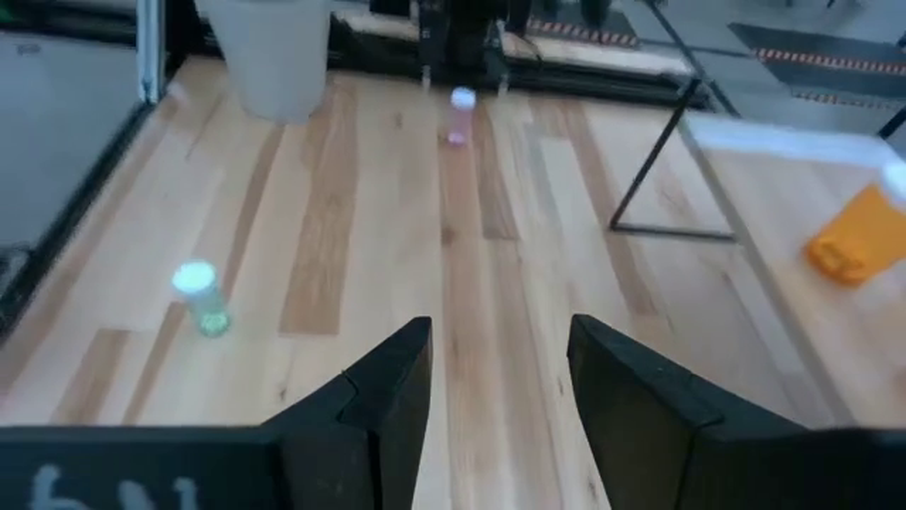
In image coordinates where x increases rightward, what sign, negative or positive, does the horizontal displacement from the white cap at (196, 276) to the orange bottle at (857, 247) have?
positive

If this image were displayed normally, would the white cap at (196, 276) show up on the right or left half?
left

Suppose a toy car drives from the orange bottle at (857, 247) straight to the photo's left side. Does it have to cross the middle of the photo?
yes

